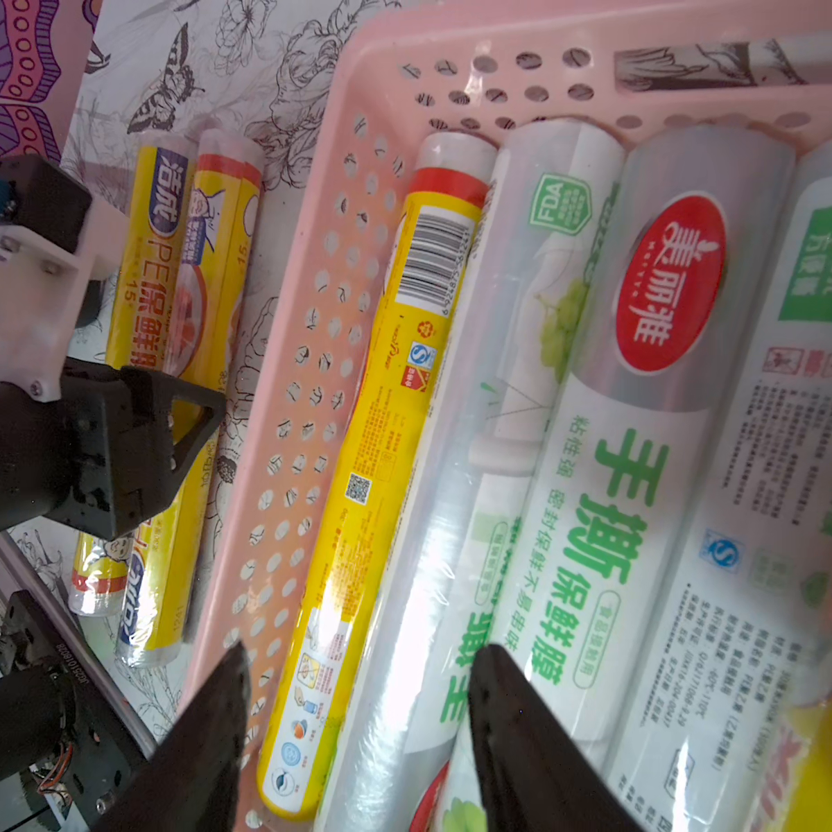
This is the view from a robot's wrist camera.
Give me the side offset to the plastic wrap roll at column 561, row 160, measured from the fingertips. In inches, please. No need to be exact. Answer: 3 in to the right
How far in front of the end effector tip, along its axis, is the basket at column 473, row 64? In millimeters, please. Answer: 132 mm
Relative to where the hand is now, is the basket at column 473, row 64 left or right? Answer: Right
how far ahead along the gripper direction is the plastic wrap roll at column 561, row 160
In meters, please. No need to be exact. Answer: 0.12 m
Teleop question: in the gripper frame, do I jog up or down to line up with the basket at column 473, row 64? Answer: Up
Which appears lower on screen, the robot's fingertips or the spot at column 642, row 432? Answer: The robot's fingertips
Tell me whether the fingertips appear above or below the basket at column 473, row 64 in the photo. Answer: Below
